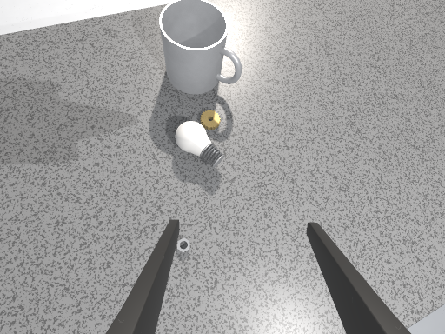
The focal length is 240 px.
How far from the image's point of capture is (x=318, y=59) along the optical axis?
44.8 centimetres

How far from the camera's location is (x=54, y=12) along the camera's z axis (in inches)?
48.05

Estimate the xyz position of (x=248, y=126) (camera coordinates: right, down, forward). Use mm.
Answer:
(43, -65, 386)

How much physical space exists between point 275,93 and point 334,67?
5.39 inches

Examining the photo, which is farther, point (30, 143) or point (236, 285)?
point (30, 143)

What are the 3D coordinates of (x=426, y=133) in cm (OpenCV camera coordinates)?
(36.3, -6.0, 42.4)

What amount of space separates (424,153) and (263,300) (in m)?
0.37

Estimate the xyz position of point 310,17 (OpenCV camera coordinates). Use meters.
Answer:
(0.178, -0.300, 0.480)

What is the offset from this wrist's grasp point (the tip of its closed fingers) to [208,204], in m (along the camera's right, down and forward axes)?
(-0.031, 0.024, 0.219)

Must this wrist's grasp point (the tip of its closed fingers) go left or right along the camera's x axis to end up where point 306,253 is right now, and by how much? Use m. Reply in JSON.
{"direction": "right", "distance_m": 0.107}

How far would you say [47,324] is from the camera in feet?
0.90

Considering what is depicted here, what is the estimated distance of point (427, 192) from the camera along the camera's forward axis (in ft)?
1.27

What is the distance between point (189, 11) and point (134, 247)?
0.34 m

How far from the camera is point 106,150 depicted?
1.135ft

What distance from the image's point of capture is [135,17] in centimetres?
42.7

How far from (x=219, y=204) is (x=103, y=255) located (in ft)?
0.54

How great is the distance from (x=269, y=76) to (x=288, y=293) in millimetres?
344

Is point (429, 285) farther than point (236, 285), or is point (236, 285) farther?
point (429, 285)

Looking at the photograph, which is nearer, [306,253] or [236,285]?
[236,285]

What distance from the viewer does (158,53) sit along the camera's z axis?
0.41 m

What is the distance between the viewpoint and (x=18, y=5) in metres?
1.21

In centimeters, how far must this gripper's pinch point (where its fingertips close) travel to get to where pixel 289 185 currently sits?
26.0

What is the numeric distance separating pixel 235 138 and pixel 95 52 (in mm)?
273

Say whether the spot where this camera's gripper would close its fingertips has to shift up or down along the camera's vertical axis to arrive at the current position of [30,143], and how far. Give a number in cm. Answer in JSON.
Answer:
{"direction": "up", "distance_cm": 6.3}

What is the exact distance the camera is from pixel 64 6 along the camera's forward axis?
123.9 cm
